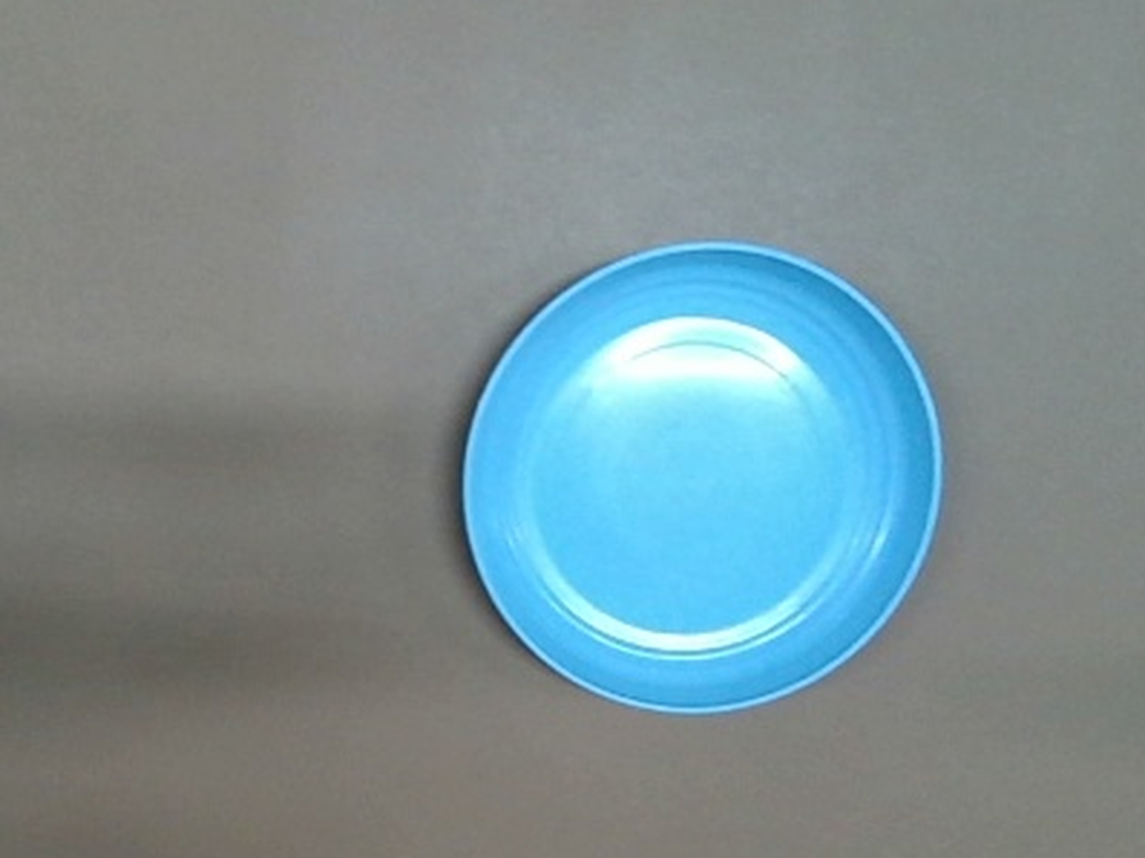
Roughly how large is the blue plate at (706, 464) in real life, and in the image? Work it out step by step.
Actual span ~ 19.7 cm
Edges: (464, 479), (939, 479)
Span in pixels = 939 - 464 = 475 px
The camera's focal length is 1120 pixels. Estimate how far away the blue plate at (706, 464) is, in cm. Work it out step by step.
Distance from the camera = focal length * actual span / span in pixels = 1120 * 19.7 / 475 = 46.5 cm
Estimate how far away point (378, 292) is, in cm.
47.3
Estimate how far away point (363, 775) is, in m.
0.518
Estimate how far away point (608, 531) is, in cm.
48.7
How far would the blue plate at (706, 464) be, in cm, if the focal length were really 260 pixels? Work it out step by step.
Distance from the camera = focal length * actual span / span in pixels = 260 * 19.7 / 475 = 10.8 cm
